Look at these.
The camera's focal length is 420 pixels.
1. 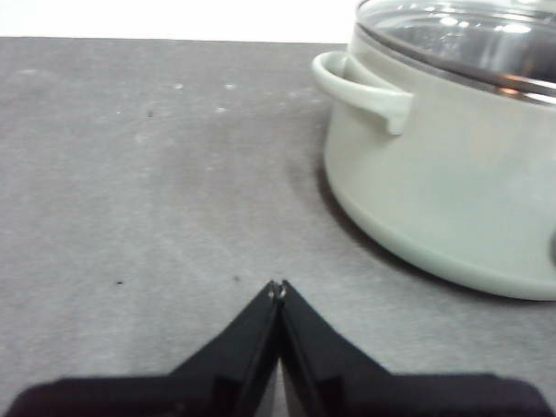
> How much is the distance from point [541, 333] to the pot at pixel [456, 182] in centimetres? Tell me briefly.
~11.5 cm
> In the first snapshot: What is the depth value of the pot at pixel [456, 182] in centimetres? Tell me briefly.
Around 22.4 cm.
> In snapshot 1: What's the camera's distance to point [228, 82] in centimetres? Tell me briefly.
Point [228, 82] sits about 54.4 cm away.
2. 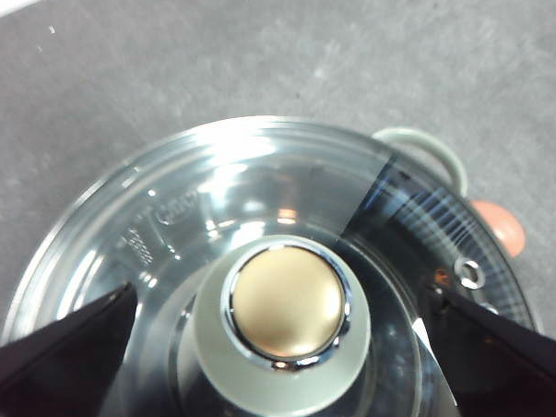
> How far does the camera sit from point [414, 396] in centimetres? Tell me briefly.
I'd say 26.0 cm.
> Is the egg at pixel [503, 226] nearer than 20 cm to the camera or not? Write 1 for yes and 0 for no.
0
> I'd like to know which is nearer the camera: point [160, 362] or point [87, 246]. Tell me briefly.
Point [87, 246] is in front.
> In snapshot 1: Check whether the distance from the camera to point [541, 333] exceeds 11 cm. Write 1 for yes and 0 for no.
1
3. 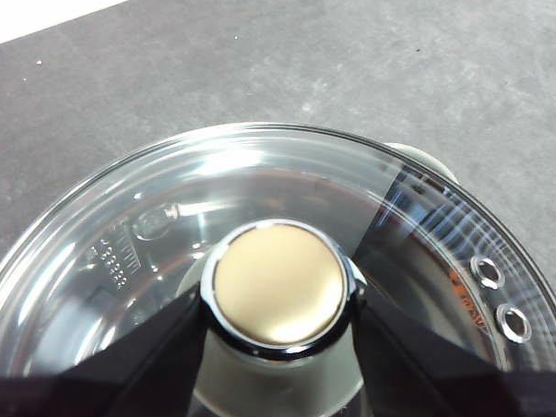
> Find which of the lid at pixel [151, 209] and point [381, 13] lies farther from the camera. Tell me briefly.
Probably point [381, 13].
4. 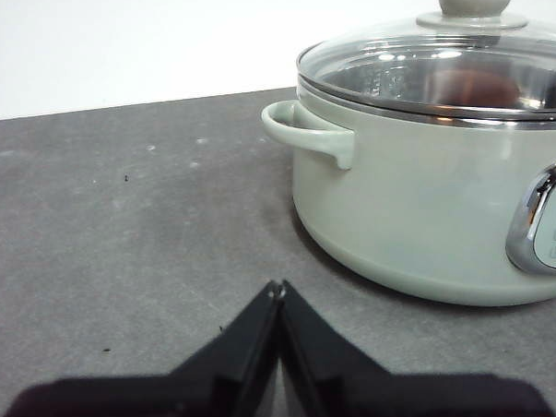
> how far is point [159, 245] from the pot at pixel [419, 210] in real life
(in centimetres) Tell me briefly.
Estimated: 22.1 cm.
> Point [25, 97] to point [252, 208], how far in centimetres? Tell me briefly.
Straight line: 48.4 cm.
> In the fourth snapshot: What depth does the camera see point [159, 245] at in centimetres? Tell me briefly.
35.9 cm.
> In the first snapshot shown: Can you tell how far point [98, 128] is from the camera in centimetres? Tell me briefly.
Roughly 41.9 cm.
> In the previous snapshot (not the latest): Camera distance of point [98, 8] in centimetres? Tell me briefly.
Somewhere near 51.2 cm.
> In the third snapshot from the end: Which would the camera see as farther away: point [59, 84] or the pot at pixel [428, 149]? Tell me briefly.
Point [59, 84] is further.
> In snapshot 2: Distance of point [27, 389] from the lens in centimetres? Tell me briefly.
That's 8.2 cm.
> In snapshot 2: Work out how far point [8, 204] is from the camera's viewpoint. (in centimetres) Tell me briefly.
The depth is 36.3 cm.
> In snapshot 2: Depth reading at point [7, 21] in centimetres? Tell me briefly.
About 46.0 cm from the camera.
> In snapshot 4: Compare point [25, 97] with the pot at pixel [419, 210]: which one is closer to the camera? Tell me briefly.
Looks like the pot at pixel [419, 210].
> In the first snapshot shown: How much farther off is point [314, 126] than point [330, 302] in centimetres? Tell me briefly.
The gap is 19.5 cm.
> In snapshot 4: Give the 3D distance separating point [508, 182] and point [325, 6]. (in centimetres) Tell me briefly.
Just about 59.4 cm.
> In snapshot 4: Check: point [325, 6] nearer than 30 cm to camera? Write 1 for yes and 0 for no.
0
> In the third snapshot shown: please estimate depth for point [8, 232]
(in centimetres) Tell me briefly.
33.7 cm from the camera.
